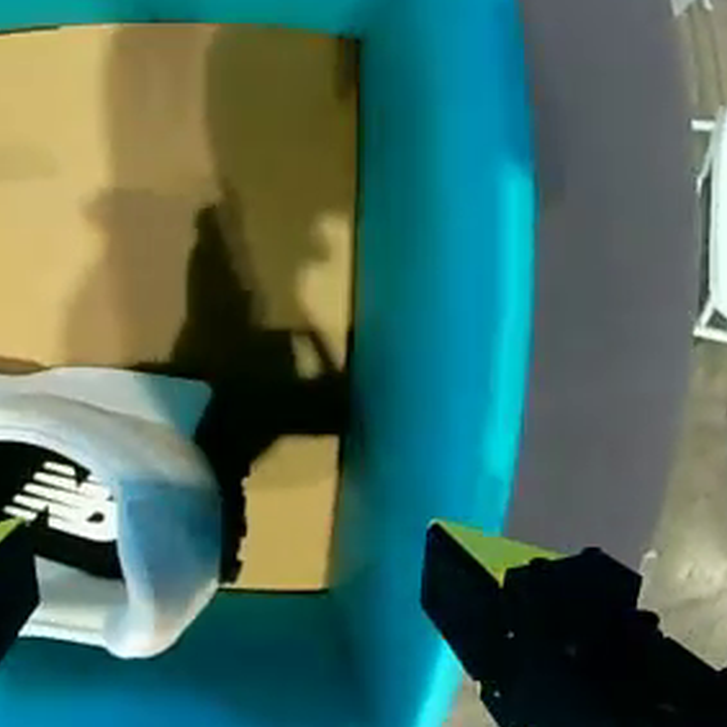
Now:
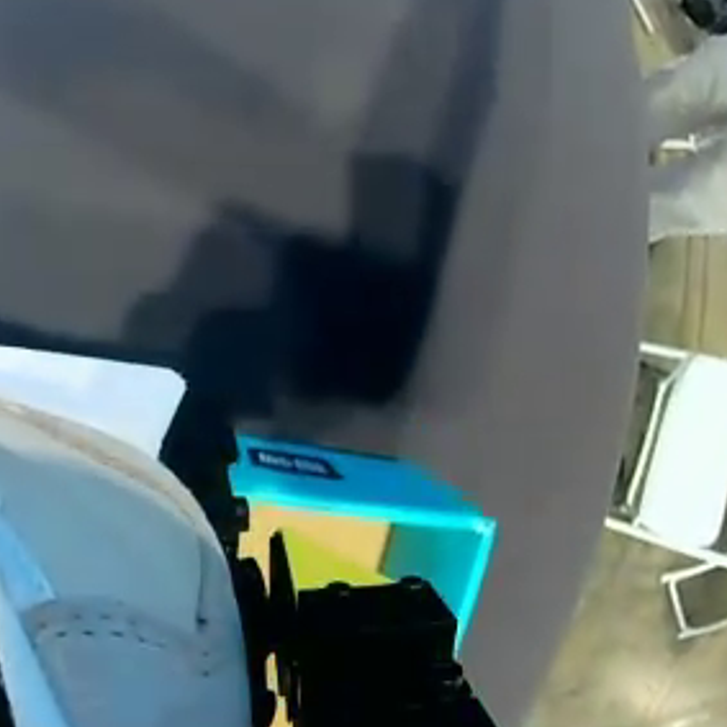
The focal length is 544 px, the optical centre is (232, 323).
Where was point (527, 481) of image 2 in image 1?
[562, 63]
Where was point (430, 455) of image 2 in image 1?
hidden
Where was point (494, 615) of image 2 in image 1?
[579, 297]
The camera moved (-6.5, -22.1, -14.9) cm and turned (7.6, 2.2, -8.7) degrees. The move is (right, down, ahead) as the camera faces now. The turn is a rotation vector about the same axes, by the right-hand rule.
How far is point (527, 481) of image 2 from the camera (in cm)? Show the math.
Same point in image 1: (562, 63)
Lens distortion: too large to triangulate
Depth by eye ≈ 40.9 cm
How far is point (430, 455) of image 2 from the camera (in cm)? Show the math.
Same point in image 1: hidden, so can't triangulate
Depth by eye ≈ 40.6 cm
